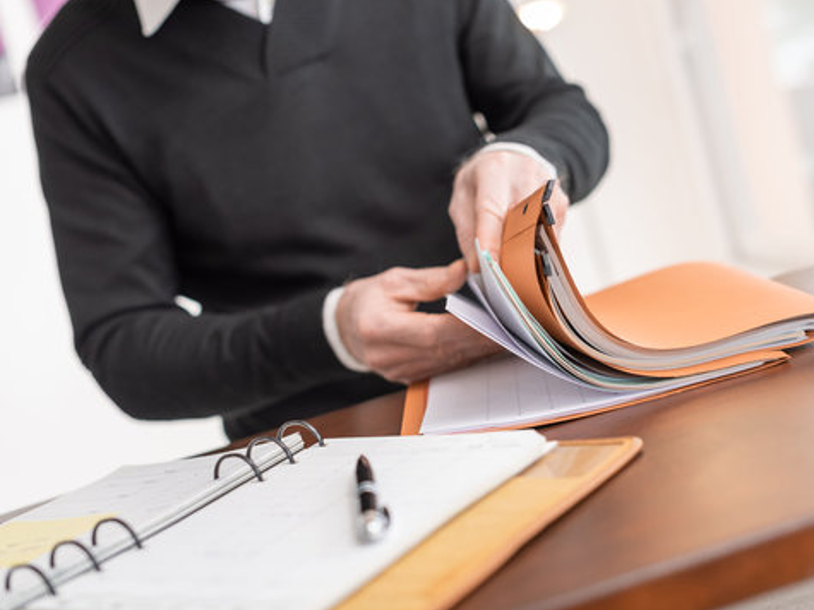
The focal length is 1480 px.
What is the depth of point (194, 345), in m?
1.566
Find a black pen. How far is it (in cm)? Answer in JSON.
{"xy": [369, 504], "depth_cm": 97.0}
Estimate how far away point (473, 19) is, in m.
1.826
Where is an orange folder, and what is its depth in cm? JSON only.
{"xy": [648, 309], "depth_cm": 131.4}
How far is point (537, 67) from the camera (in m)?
1.852
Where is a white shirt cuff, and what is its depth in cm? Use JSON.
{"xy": [335, 333], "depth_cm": 145.1}
